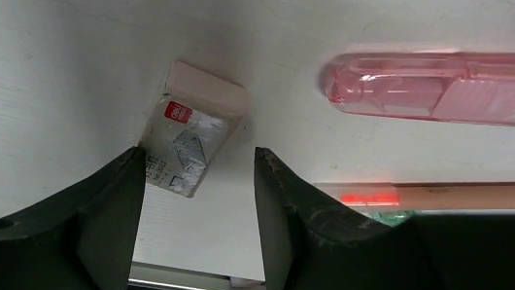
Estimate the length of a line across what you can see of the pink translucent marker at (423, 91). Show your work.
Actual size ≈ 2.4 cm
Edges: (422, 119), (426, 53)
Apparent size = √((426 − 422)² + (119 − 53)²) = 66 px
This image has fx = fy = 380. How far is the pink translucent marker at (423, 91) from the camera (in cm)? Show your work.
Distance = focal length × actual size / apparent size = 380 × 2.4 / 66 = 13.8 cm
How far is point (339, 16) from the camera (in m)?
0.12
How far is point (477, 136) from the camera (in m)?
0.16
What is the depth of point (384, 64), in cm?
12.7
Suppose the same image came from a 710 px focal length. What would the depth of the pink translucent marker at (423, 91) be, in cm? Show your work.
Distance = focal length × actual size / apparent size = 710 × 2.4 / 66 = 25.8 cm
